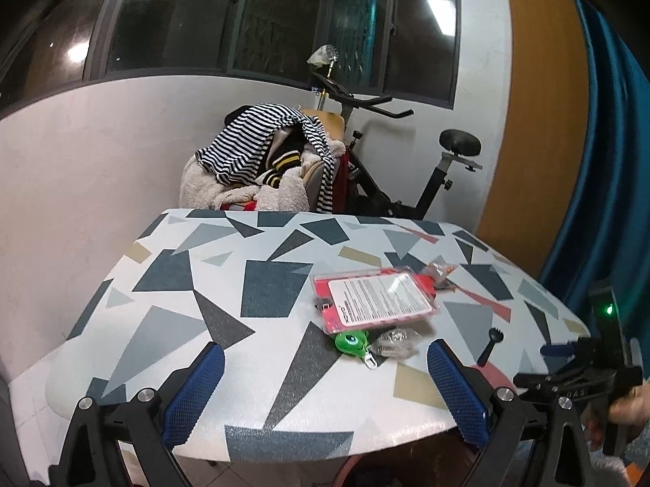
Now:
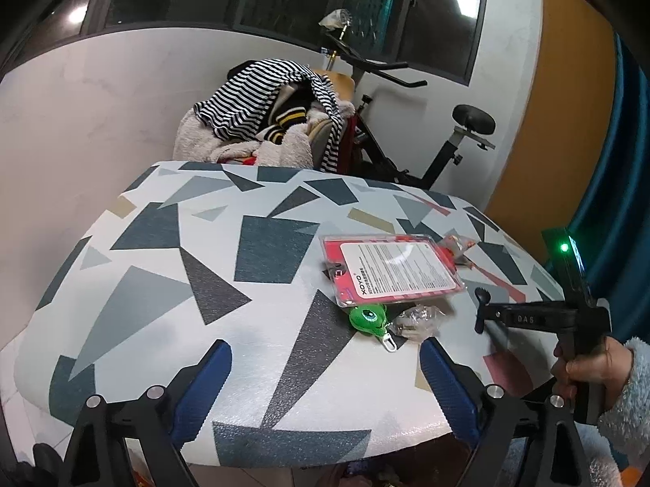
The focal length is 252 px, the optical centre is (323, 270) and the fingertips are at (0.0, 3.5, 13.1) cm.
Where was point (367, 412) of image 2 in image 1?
[351, 417]
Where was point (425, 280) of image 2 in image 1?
[403, 307]
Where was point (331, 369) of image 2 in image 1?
[320, 384]
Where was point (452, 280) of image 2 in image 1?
[428, 304]
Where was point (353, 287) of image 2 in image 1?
[338, 318]
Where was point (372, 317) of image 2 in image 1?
[353, 341]
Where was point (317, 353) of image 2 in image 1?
[309, 371]
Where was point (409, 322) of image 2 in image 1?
[387, 343]
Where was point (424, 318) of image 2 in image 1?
[399, 339]
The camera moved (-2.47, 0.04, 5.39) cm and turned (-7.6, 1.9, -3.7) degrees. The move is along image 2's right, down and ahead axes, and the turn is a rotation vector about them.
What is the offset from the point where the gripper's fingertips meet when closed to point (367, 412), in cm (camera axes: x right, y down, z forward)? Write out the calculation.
Match in image 1: (351, 417)
Lens distortion: too large to triangulate
Depth ≈ 17.7 cm
Right of the camera ≈ 3.5 cm
Down from the camera ≈ 11.5 cm
From the fingertips = (right, down, depth) - fingertips = (3.5, 11.5, 17.7) - (0.0, 3.5, 13.1) = (3.5, 8.0, 4.6) cm
If I closed now, would that point be between the fingertips? no
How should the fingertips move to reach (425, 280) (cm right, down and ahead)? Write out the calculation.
Match in image 1: (403, 307)
Lens distortion: too large to triangulate
Depth ≈ 27.1 cm
Right of the camera ≈ 11.7 cm
Down from the camera ≈ 1.2 cm
From the fingertips = (right, down, depth) - fingertips = (11.7, 1.2, 27.1) - (0.0, 3.5, 13.1) = (11.7, -2.3, 14.0) cm
If I closed now, would that point be between the fingertips? no
